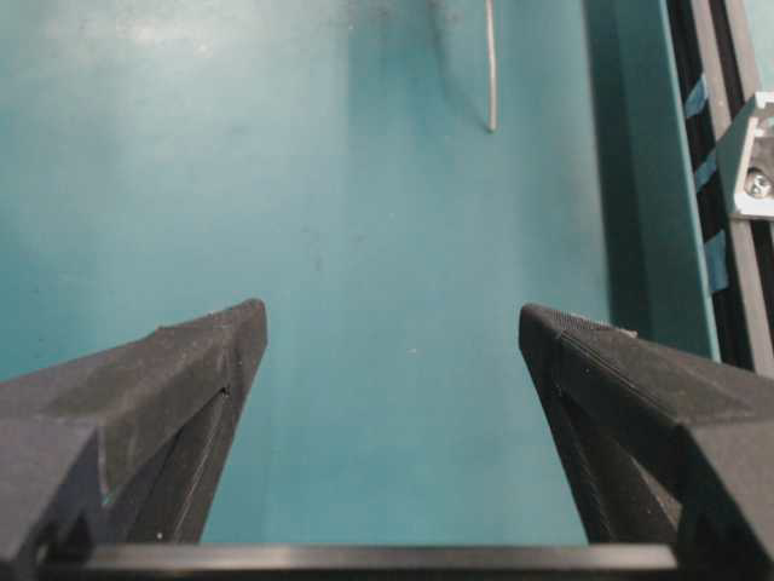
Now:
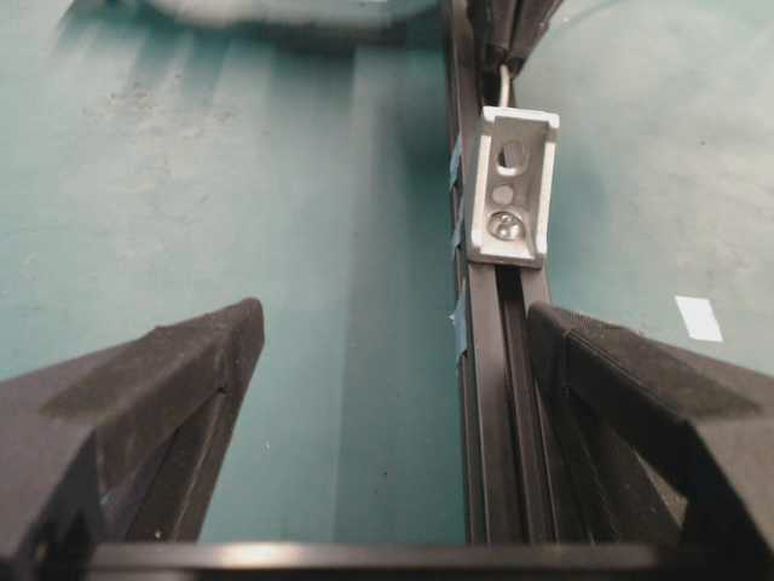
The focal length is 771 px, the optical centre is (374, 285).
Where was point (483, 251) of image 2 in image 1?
[742, 211]
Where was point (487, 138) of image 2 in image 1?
[756, 118]
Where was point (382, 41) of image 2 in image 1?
out of view
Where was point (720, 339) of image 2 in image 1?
out of view
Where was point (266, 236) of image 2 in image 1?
[520, 155]
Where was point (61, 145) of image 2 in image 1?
[323, 66]
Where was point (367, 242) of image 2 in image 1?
[604, 156]
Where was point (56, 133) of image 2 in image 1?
[315, 52]
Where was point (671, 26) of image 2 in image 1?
out of view
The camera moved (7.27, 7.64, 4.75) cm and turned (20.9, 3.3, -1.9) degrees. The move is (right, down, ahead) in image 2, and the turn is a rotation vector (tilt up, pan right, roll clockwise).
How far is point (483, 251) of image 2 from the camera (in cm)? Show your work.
Same point in image 1: (742, 211)
Lens distortion: small
With the camera's turn undone = (742, 211) rotated by (-20.9, -3.3, 1.9) degrees = (698, 508)
Shift in y = 508 − 251 = 257 px
Pixels from centre = 508 − 285 = 223 px
Depth = (focal length × move down − pixels from centre × move ahead) ÷ shift = (771 × 7.64 − 223 × 4.75) ÷ 257 = (5890.44 − 1059.25) ÷ 257 = 4831.19 ÷ 257 = 18.8 cm
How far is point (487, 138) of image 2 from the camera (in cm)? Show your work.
Same point in image 1: (756, 118)
Lens distortion: small
With the camera's turn undone = (756, 118) rotated by (-20.9, -3.3, 1.9) degrees = (699, 415)
Shift in y = 415 − 138 = 277 px
Pixels from centre = 415 − 285 = 130 px
Depth = (focal length × move down − pixels from centre × move ahead) ÷ shift = (771 × 7.64 − 130 × 4.75) ÷ 277 = (5890.44 − 617.5) ÷ 277 = 5272.94 ÷ 277 = 19.0 cm
